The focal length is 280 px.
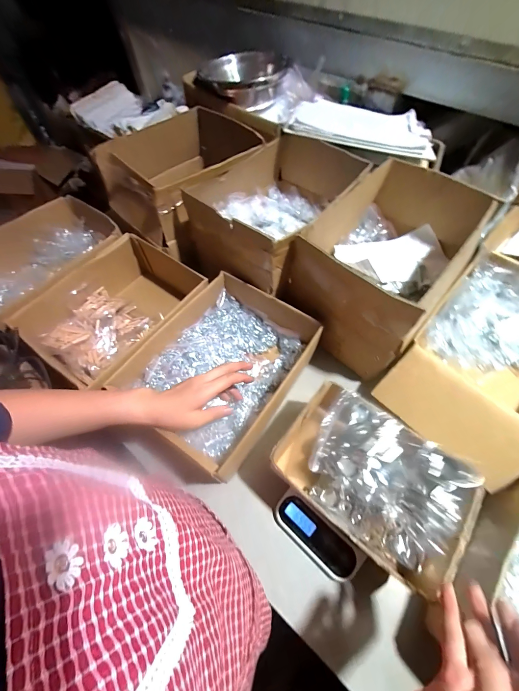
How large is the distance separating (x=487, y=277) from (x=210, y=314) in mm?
578

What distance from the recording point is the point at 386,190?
0.588 meters

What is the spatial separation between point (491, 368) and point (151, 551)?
2.219 feet

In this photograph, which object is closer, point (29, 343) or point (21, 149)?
point (29, 343)

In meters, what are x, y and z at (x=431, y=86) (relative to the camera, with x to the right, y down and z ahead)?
(0.404, -0.606, 0.652)

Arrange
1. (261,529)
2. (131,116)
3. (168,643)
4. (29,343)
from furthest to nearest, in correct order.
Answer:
(131,116) → (29,343) → (261,529) → (168,643)

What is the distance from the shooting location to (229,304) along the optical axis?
60.2 centimetres

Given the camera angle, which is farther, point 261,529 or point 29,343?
point 29,343

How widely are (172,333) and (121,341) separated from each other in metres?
0.159

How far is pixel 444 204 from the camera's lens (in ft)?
1.818

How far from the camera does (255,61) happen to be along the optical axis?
732 millimetres

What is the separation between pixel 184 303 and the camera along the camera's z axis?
1.703 feet

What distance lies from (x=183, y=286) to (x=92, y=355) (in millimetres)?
287

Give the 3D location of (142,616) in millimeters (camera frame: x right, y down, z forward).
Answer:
(-84, 195, 200)

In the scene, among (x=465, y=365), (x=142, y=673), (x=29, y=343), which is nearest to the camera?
(x=142, y=673)

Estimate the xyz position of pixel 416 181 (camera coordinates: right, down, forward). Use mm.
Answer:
(309, -324, 549)

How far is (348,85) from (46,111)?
7.613ft

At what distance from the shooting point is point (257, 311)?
58.8cm

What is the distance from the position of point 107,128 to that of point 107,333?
964 millimetres

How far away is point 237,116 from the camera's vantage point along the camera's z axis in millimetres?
663

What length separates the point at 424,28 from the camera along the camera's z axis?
57.4 cm

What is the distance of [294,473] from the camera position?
0.464 m
